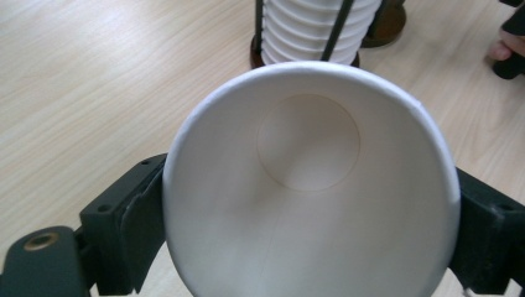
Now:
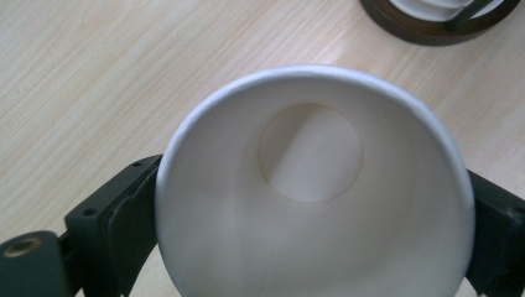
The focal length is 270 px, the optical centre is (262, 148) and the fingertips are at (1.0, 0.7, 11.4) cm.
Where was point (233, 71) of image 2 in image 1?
[160, 108]
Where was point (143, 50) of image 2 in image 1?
[77, 96]
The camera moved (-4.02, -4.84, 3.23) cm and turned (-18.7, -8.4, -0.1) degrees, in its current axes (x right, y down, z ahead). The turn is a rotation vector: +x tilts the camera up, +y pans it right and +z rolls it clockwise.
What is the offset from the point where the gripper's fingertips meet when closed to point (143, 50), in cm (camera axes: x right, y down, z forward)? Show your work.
Same point in image 1: (77, 96)
Lens distortion: small
With the camera's turn undone = (77, 96) rotated by (18.7, 8.4, 0.1) degrees = (113, 4)
Shift in y = 4 - 50 = -46 px
Pixels from centre = 4 - 148 = -144 px
Depth = (focal length * move down - pixels from centre * move ahead) / shift = (270 * (-4.84) - (-144) * 3.23) / (-46) = (-1306.8 - (-465.12)) / (-46) = -841.68 / (-46) = 18.3 cm
Right of the camera ~ -8.3 cm
Down from the camera ~ -6.8 cm
Offset = (right, down, depth) - fingertips = (-8.3, -6.8, 18.3) - (1.0, 0.7, 11.4) = (-9.3, -7.5, 6.9) cm
Would the fingertips close on that exact spot? no
